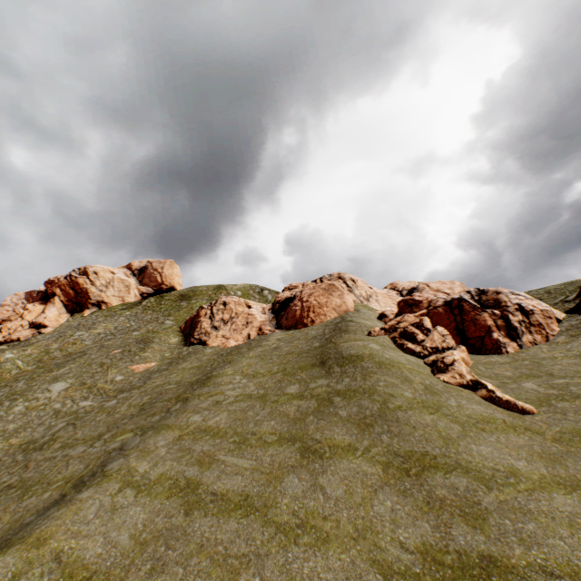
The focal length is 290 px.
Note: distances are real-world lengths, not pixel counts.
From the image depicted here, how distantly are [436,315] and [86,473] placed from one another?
26.1 m

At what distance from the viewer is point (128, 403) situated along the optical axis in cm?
2080

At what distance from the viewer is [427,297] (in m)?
28.5

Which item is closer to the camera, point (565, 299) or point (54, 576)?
point (54, 576)

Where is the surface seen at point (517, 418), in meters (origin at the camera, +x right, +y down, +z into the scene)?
(9.86, 5.57, 12.59)

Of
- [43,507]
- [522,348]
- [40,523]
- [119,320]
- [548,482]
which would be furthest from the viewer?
[119,320]

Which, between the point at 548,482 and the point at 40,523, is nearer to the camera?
the point at 548,482

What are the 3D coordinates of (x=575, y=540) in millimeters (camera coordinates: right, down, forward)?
(6950, 6107, 7094)

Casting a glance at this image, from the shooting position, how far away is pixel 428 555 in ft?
24.2

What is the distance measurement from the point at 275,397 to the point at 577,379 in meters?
16.1

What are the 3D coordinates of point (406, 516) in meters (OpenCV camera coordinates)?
(3.37, 6.59, 8.45)

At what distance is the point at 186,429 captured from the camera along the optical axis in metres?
14.2

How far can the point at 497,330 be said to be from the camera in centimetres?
2259

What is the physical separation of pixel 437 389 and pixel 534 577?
27.9ft

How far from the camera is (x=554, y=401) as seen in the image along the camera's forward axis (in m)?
13.6

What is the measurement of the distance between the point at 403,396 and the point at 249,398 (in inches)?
327

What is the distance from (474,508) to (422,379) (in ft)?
24.3

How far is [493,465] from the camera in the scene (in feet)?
32.0

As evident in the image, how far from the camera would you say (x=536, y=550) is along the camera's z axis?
275 inches

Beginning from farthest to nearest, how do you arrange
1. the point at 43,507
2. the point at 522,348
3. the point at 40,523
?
the point at 522,348 > the point at 43,507 > the point at 40,523

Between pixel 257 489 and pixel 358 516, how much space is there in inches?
134

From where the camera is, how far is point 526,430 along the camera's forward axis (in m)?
11.6

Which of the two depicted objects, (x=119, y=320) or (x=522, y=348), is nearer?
(x=522, y=348)
